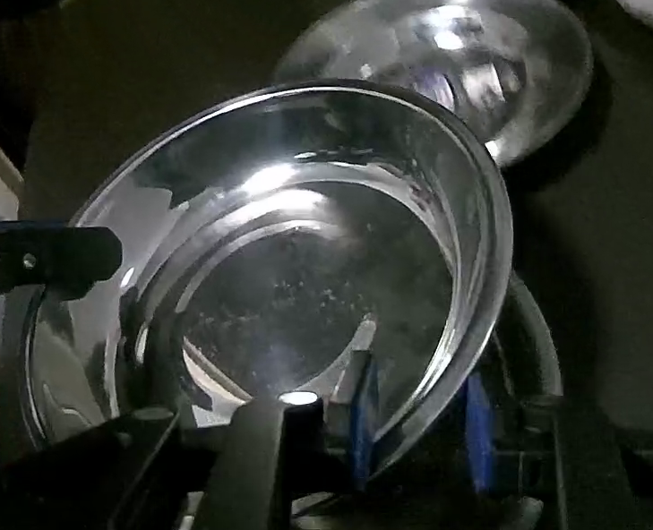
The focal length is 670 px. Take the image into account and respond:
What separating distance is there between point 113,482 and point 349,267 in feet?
0.448

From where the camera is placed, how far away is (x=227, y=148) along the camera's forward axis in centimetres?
22.9

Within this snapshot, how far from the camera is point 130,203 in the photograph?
226mm

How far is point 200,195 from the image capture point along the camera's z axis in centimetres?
23.1

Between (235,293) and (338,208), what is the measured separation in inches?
1.71

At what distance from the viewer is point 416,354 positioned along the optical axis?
177 mm

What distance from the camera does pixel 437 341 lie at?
17.3 centimetres

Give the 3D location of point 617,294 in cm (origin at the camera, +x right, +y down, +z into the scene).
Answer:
(10.9, 1.3, 23.3)

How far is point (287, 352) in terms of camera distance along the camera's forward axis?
7.76 inches

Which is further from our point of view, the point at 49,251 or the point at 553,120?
the point at 553,120

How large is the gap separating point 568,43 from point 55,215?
0.992 ft

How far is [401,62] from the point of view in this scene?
34.6 cm

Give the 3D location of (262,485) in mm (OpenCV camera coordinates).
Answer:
(-8, 26, 77)

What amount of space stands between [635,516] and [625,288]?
0.618 ft

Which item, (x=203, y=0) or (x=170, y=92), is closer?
(x=170, y=92)

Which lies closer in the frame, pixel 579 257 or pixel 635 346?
pixel 635 346

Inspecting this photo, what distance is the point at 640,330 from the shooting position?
0.221 m

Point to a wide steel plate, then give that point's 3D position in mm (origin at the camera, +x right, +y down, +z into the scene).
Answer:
[276,262], at (-16, -1, 215)
